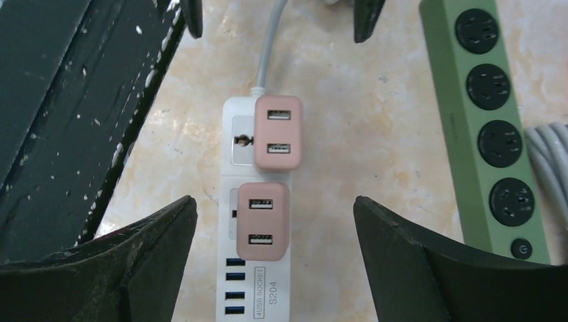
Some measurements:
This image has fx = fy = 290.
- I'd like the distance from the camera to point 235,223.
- 0.192 m
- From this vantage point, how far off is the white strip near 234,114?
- 0.197 m
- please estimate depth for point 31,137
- 0.208 m
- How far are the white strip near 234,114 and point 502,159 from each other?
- 0.202 m
